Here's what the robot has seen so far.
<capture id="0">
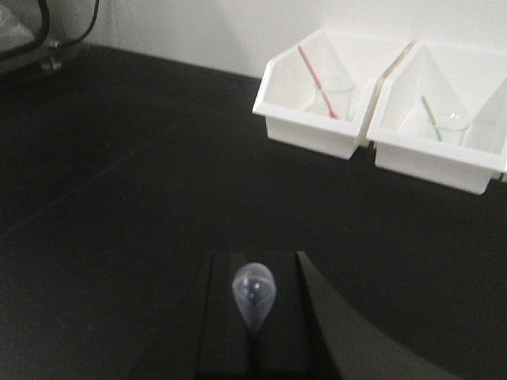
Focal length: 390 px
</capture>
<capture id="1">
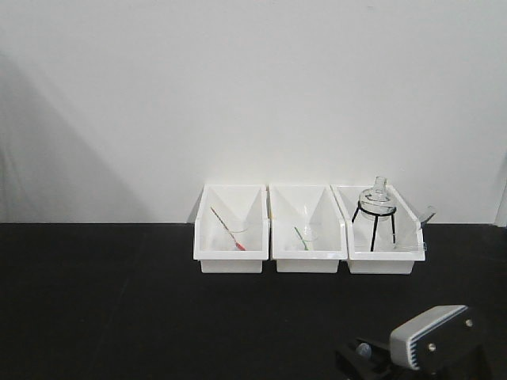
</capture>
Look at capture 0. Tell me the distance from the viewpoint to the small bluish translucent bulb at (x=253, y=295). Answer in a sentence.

The small bluish translucent bulb at (x=253, y=295) is at a depth of 3.7 inches.

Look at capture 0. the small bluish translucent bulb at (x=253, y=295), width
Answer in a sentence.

The small bluish translucent bulb at (x=253, y=295) is approximately 0.4 inches in width.

